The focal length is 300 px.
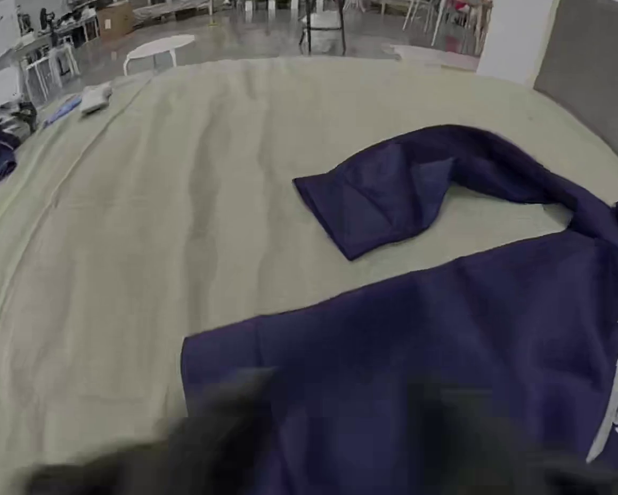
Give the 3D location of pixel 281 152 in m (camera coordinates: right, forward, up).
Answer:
(-0.034, 0.347, 0.111)

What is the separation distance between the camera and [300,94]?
473 mm

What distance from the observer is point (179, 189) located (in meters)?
0.305

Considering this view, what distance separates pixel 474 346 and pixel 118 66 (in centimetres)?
411.0

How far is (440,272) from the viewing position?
7.66 inches

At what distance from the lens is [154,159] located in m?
0.347

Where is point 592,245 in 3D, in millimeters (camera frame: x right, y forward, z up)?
(274, 207, 2)

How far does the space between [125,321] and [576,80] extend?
1.049m

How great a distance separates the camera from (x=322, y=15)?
7.183 ft

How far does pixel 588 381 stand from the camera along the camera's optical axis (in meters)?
0.124

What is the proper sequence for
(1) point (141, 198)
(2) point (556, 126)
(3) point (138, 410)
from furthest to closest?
(2) point (556, 126), (1) point (141, 198), (3) point (138, 410)

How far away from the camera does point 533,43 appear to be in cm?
69.7

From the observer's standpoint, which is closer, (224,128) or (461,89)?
(224,128)

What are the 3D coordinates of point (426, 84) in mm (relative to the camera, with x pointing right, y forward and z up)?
(243, 553, 349)

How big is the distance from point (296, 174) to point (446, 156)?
0.169 m

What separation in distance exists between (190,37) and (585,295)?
151.6 cm

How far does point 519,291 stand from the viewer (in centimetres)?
17.6

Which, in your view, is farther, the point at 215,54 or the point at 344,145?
the point at 215,54

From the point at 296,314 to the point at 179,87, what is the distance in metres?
0.563

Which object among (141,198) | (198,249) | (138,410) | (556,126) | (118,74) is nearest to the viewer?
(138,410)

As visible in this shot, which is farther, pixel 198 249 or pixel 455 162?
pixel 455 162

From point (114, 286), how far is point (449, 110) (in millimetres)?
546

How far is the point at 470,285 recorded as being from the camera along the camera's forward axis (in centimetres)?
18.3
